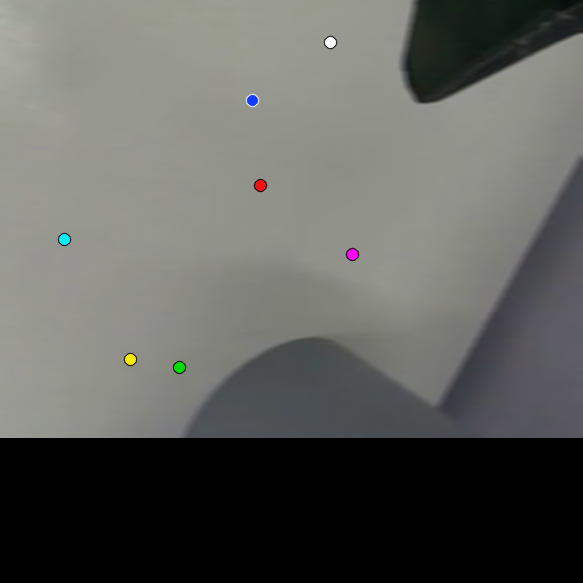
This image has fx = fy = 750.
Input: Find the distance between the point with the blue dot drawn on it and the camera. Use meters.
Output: 0.460 m
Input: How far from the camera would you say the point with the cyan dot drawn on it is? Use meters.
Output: 0.414 m
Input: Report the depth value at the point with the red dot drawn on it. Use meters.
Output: 0.494 m
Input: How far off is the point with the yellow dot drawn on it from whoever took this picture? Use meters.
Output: 0.487 m
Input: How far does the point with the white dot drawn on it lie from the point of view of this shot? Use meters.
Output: 0.482 m
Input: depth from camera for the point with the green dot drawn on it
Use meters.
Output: 0.518 m
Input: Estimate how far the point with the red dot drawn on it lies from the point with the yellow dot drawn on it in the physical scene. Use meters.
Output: 0.144 m
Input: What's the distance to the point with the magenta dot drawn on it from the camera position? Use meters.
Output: 0.587 m
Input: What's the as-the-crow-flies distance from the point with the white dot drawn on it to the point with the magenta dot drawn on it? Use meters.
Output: 0.177 m
